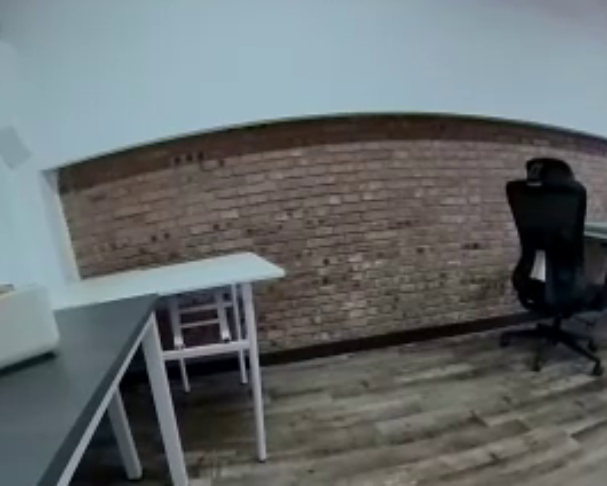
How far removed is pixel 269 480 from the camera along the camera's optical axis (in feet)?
3.407

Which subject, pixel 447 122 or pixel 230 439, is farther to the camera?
pixel 447 122

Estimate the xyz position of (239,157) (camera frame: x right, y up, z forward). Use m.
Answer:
(-0.333, 0.480, 1.968)

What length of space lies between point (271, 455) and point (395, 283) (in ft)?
4.493

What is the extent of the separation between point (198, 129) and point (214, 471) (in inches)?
64.18

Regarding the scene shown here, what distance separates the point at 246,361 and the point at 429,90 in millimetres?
1903

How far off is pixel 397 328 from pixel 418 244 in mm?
536

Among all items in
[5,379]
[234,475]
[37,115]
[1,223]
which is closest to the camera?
[5,379]

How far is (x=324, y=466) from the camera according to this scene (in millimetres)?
1117

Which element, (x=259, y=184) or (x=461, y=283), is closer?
(x=259, y=184)

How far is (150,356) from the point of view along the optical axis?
905 millimetres

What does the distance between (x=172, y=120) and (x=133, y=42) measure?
483 millimetres

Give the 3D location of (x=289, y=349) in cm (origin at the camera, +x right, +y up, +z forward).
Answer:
(-6.5, -63.7, 207.8)

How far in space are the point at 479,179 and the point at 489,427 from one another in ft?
5.125

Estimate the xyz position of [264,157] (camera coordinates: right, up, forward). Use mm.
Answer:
(-201, 478, 2005)

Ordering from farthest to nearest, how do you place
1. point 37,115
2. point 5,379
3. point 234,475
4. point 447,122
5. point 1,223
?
1. point 447,122
2. point 37,115
3. point 1,223
4. point 234,475
5. point 5,379

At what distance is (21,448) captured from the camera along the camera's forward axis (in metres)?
0.205

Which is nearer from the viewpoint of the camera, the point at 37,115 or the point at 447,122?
the point at 37,115

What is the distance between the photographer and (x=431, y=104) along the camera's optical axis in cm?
213.2

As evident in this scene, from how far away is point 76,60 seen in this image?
1.594 metres

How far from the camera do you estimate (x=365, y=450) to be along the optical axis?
1.210 metres

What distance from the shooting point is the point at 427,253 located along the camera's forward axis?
90.03 inches

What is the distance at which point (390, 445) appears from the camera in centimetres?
123.5
